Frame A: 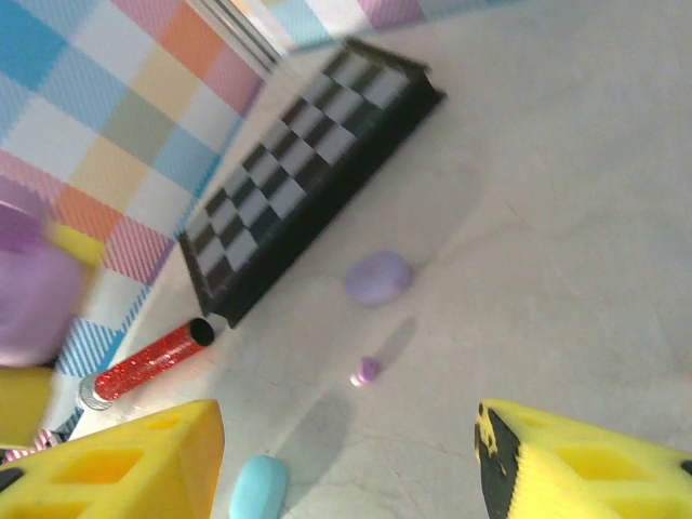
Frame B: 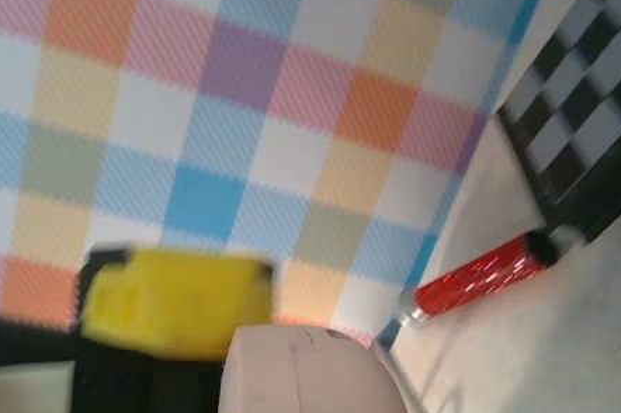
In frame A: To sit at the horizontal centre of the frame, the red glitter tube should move right.
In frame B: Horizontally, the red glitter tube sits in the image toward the right.
